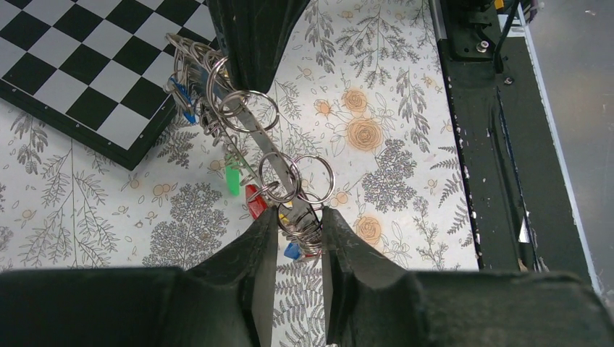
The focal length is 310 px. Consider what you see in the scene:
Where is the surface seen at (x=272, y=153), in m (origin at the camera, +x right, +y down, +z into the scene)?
(-0.017, -0.011, 0.145)

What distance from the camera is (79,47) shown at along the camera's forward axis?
0.314 meters

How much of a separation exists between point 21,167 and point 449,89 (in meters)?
0.467

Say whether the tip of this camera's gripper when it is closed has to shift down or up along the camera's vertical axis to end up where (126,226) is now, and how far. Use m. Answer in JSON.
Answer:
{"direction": "down", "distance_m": 0.029}

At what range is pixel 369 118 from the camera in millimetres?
354

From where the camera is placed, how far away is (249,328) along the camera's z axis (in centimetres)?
6.9

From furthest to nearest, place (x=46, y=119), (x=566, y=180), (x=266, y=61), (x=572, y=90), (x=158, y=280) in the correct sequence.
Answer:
1. (x=572, y=90)
2. (x=566, y=180)
3. (x=46, y=119)
4. (x=266, y=61)
5. (x=158, y=280)

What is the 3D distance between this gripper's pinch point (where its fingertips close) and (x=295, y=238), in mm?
13

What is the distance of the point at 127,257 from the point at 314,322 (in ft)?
0.610

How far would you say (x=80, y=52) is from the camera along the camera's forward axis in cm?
31.3

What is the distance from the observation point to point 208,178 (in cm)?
31.6

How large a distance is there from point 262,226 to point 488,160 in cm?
33.3

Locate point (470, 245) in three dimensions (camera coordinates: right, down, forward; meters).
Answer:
(0.173, 0.073, 0.329)

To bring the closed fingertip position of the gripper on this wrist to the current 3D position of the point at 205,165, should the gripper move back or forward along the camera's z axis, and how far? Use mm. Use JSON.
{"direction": "forward", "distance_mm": 170}

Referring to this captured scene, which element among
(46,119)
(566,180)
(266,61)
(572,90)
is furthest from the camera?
(572,90)

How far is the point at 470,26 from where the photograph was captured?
391 mm

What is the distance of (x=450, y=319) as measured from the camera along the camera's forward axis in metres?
0.030

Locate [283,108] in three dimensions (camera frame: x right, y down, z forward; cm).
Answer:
(-2.8, -7.6, 34.6)

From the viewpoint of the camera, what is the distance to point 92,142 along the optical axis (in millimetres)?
291

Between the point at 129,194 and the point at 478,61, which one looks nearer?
the point at 129,194

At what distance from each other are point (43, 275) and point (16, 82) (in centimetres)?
38.1

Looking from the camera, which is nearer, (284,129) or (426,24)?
(284,129)

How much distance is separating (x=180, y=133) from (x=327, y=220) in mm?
254

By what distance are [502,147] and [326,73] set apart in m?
0.224

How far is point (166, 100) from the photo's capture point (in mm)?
311

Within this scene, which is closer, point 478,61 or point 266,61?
point 266,61

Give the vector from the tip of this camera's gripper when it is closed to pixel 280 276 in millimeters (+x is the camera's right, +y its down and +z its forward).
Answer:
(-25, 78, 151)
